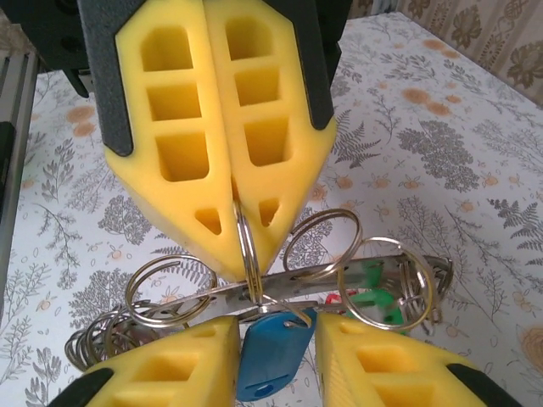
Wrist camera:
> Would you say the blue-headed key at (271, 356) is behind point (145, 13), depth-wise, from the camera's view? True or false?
True
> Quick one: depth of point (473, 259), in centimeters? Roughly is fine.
32 centimeters
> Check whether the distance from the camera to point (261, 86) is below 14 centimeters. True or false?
True
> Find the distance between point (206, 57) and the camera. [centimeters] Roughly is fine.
7 centimeters
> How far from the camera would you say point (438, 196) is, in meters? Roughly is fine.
0.38 meters
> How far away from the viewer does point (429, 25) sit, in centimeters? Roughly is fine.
68 centimeters
